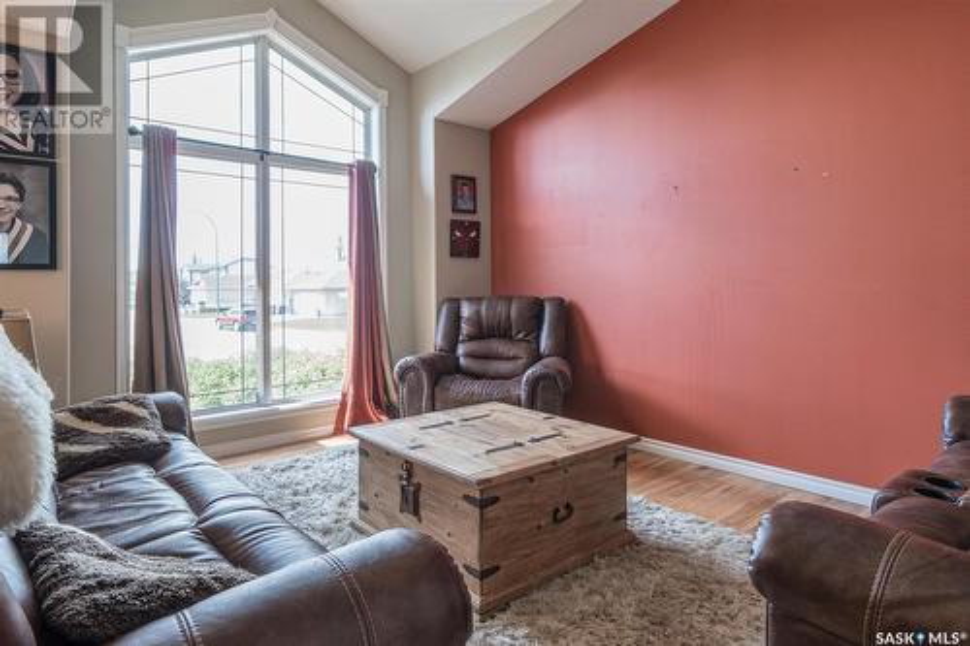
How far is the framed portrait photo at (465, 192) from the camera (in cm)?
465.2
